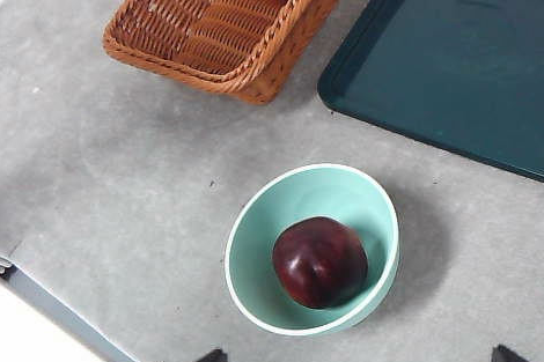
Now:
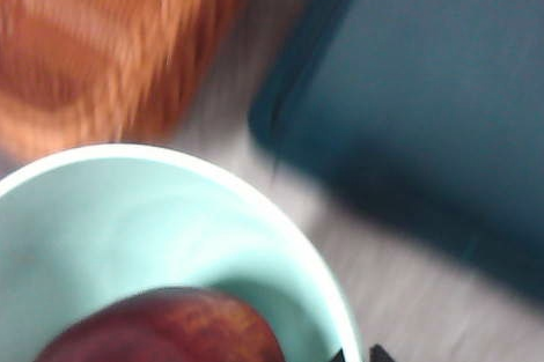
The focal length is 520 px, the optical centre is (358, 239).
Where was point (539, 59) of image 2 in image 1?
[488, 40]
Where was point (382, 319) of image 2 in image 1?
[396, 176]
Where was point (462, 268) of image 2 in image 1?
[442, 145]
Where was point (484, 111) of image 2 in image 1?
[457, 67]
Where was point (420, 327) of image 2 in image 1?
[417, 178]
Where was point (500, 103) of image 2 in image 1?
[466, 63]
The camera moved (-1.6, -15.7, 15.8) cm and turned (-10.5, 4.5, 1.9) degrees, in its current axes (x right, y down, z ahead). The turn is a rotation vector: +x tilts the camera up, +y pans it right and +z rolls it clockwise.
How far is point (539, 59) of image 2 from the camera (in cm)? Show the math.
Match in image 1: (488, 40)
Lens distortion: small
With the camera's turn undone = (488, 40) rotated by (10.5, -4.5, -1.9) degrees = (447, -78)
Disparity in y = -78 - 59 = -137 px
Pixels from centre = -78 - 239 = -317 px
Depth = (focal length · move down - pixels from centre · move ahead) / disparity = (520 · (-15.7) - (-317) · 15.8) / (-137) = (-8164 - (-5008.6)) / (-137) = -3155.4 / (-137) = 23.0 cm
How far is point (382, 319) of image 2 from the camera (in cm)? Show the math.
Match in image 1: (396, 176)
Lens distortion: small
With the camera's turn undone = (396, 176) rotated by (10.5, -4.5, -1.9) degrees = (352, 76)
Disparity in y = 76 - 319 = -243 px
Pixels from centre = 76 - 239 = -163 px
Depth = (focal length · move down - pixels from centre · move ahead) / disparity = (520 · (-15.7) - (-163) · 15.8) / (-243) = (-8164 - (-2575.4)) / (-243) = -5588.6 / (-243) = 23.0 cm
